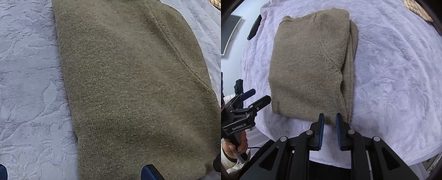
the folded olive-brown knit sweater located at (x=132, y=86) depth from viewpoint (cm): 16.5
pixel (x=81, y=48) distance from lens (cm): 16.9
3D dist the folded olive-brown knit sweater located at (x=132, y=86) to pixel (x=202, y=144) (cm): 12.0
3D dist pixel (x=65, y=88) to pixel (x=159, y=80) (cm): 10.6
